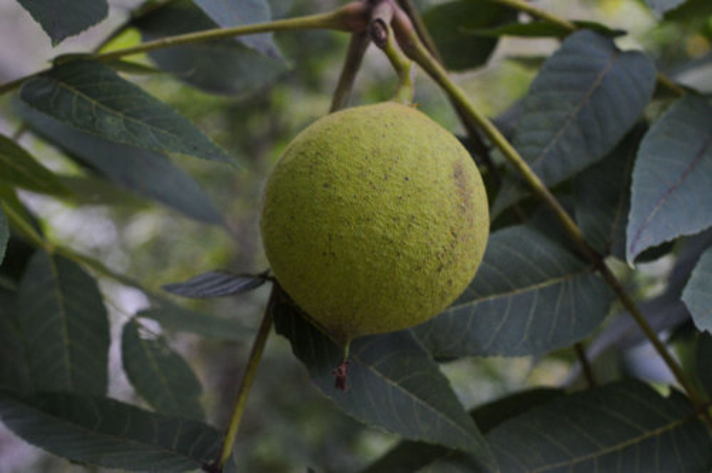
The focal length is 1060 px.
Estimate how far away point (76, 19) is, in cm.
23.3
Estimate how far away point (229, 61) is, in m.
0.357
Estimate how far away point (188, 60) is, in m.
0.347
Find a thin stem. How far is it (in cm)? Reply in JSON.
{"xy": [349, 70], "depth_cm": 27.1}
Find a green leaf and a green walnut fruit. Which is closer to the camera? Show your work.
Green leaf: at (385, 383), depth ≈ 24.9 cm
Green walnut fruit: at (375, 220), depth ≈ 21.6 cm
Comparison: 21.6 < 24.9
Answer: green walnut fruit
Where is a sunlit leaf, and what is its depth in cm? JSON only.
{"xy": [114, 110], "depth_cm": 24.9}
